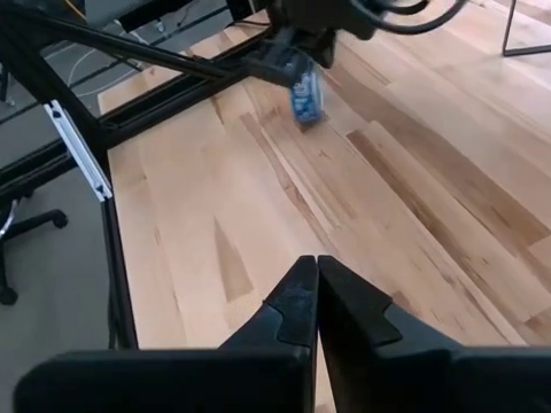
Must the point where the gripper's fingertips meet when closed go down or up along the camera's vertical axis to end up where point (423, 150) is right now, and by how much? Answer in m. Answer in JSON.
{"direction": "up", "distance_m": 0.083}

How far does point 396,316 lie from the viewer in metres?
0.069

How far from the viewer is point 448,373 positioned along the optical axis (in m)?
0.036

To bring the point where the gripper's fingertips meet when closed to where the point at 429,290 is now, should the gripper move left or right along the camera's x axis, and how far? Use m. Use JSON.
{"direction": "right", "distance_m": 0.127}

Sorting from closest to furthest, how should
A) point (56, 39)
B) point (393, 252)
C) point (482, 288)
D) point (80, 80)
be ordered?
point (482, 288)
point (393, 252)
point (56, 39)
point (80, 80)

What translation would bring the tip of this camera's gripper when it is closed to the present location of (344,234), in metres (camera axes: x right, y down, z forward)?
(0.060, 0.011, 0.283)

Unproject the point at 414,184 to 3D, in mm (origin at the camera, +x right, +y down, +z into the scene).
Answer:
(152, -24, 402)

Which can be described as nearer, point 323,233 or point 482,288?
point 482,288

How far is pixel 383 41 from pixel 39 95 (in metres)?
0.502

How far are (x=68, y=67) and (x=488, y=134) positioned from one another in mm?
3219

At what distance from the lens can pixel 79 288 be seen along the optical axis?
63.69 inches

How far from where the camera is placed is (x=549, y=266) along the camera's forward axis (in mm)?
314

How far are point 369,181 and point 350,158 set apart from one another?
0.044m

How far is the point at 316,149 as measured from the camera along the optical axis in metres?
0.475

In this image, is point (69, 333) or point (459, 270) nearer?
point (459, 270)

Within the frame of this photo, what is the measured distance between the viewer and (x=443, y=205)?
0.377 metres

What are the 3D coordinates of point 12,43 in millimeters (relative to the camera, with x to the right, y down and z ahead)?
(-327, -203, 468)

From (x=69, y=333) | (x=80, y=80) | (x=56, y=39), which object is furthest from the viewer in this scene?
(x=80, y=80)

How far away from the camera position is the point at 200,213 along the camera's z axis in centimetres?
46.9

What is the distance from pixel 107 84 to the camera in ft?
8.454

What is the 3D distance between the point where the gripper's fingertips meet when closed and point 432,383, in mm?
69

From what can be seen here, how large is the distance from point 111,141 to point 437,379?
2.104 feet

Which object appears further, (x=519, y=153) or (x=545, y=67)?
(x=545, y=67)

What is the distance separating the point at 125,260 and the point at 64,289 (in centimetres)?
142.0

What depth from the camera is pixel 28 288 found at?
1706 millimetres

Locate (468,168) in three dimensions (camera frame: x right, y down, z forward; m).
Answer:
(0.208, -0.041, 0.393)

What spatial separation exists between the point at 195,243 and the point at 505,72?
1.433 ft
